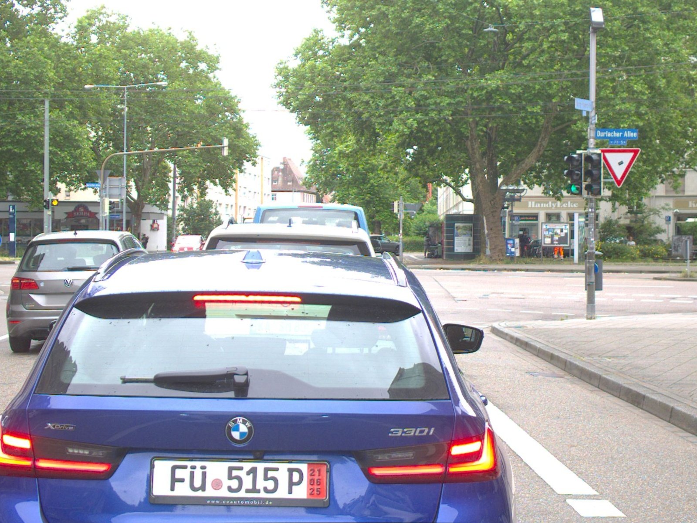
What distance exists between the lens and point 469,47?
227ft

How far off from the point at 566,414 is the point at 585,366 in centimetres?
415

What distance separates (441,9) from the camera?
68163mm

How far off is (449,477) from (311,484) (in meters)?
0.41

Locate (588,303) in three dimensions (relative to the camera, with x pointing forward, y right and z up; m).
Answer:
(33.66, 5.40, -0.93)

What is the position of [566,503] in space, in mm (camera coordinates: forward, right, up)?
(8730, 1275, -1400)

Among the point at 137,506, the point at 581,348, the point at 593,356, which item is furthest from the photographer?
the point at 581,348

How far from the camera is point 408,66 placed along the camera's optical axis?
69.0m

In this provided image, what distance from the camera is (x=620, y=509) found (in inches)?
339

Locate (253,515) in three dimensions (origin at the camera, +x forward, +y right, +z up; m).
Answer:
(4.33, -0.27, -0.73)

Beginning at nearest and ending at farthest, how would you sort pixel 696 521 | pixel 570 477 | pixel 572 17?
pixel 696 521
pixel 570 477
pixel 572 17

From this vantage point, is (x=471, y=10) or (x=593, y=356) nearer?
(x=593, y=356)

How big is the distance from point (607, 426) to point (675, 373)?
3694mm

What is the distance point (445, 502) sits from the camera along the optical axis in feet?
14.5

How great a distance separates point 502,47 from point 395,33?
8.35m

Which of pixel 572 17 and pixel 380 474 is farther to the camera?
pixel 572 17

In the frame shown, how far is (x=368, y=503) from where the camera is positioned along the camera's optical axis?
14.3 feet

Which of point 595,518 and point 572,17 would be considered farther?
point 572,17

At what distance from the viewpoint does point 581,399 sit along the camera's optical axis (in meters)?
14.6

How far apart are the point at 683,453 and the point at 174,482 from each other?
7.23 metres

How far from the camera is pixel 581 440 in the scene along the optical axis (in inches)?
454

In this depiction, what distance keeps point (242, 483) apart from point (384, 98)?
65.6 metres

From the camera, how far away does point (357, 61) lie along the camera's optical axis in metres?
73.9
